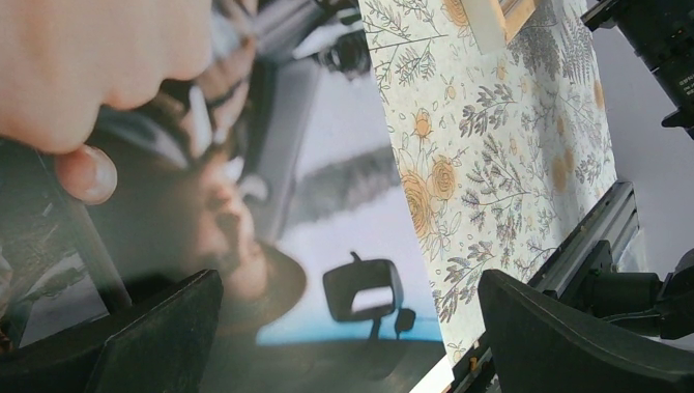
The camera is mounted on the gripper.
At what distance from the camera does pixel (417,193) appear? Round it. Say it as you would aloud. twenty-seven centimetres
Let me know the depth of pixel (602,246). Round it. Say it as you would aloud. fifty centimetres
In this image, which is closer: pixel (519,197) or pixel (372,167)? pixel (372,167)
Answer this for the image: pixel (675,176) closer to the camera than pixel (507,76)? (yes/no) no
I'm wondering how far pixel (602,246) is from pixel (505,329). Round it. Say it as you would aloud. forty-six centimetres
Is the gap between the camera and pixel (505,329) smaller than 5 centimetres? (yes/no) no
Length of the straight line joining pixel (519,197) and pixel (507,76)? Round it. Say it as you would aloud. ten centimetres
distance from pixel (417,193) to pixel (675,176)? Round it. Say it as you would aloud. fifty-eight centimetres
